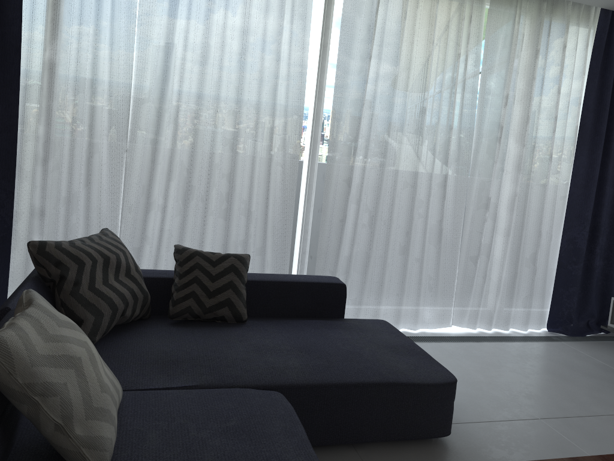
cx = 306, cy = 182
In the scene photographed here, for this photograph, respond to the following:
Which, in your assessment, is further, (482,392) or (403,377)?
(482,392)

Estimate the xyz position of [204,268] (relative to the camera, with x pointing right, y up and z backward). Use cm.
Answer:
(-53, -44, -274)

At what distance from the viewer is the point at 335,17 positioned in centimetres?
376

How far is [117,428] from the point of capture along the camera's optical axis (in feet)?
5.33

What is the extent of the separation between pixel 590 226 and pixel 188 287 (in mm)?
3337

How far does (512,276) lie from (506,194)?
2.09ft

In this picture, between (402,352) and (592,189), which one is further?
(592,189)

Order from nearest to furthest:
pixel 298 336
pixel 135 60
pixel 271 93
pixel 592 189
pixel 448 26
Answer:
pixel 298 336, pixel 135 60, pixel 271 93, pixel 448 26, pixel 592 189

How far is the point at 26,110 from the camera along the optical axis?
3095 mm

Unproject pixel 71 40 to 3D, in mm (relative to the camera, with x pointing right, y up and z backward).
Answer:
(-1412, 855, -3179)

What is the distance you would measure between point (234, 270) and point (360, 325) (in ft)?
2.52

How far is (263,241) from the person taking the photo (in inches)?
139

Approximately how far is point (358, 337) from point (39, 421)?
1666 mm

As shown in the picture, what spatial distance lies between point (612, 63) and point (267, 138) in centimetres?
278

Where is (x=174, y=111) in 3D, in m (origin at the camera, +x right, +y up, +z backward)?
(-0.84, 0.45, -3.35)

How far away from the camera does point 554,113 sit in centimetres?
403

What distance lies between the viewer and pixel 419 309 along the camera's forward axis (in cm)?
388

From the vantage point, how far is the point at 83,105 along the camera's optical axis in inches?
127

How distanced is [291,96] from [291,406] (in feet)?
7.00

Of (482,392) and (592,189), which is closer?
(482,392)

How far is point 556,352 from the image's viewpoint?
12.4ft

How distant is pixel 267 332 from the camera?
2587 mm

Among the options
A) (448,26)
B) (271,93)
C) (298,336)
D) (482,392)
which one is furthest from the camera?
(448,26)
